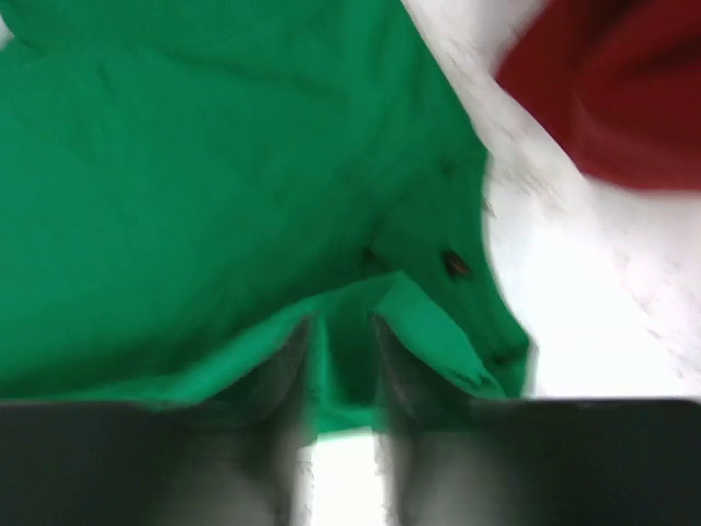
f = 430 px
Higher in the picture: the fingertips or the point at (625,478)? The fingertips
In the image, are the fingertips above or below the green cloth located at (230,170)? Below
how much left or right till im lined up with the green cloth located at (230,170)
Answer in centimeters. Left 7.0 centimeters
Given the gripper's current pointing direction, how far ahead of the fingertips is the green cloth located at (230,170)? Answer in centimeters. 13.5 centimeters
